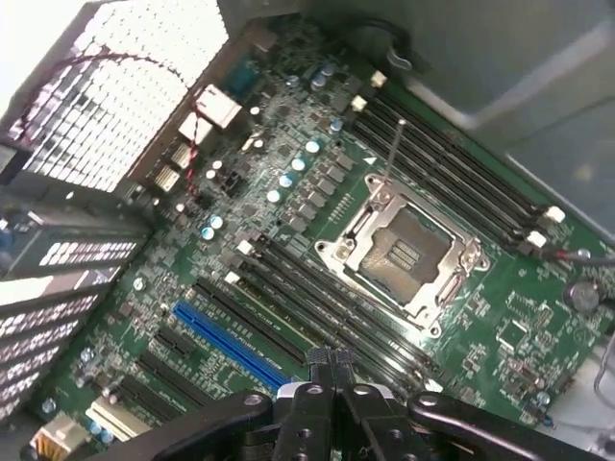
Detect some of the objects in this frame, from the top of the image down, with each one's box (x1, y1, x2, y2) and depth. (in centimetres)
1. green motherboard: [31, 20, 615, 427], 25.1 cm
2. cylindrical capacitor: [320, 61, 335, 78], 25.0 cm
3. cylindrical capacitor: [310, 72, 327, 91], 24.9 cm
4. black PCIe slot: [375, 91, 537, 218], 25.4 cm
5. black PCIe slot: [361, 101, 529, 232], 25.5 cm
6. cylindrical capacitor: [329, 118, 343, 134], 24.8 cm
7. black PCIe slot: [353, 120, 514, 246], 25.1 cm
8. cylindrical capacitor: [291, 158, 306, 172], 24.7 cm
9. silver CPU socket: [315, 175, 489, 337], 25.3 cm
10. cylindrical capacitor: [279, 175, 293, 188], 24.6 cm
11. black PCIe slot: [254, 235, 439, 372], 25.1 cm
12. black PCIe slot: [246, 259, 422, 388], 25.2 cm
13. black PCIe slot: [240, 264, 409, 398], 25.1 cm
14. black PCIe slot: [194, 278, 306, 365], 24.2 cm
15. cylindrical capacitor: [564, 279, 601, 315], 25.0 cm
16. blue PCIe slot: [174, 302, 290, 390], 24.4 cm
17. black RAM slot: [154, 326, 196, 357], 24.1 cm
18. black PCIe slot: [136, 351, 212, 407], 24.3 cm
19. black PCIe slot: [119, 376, 182, 423], 24.2 cm

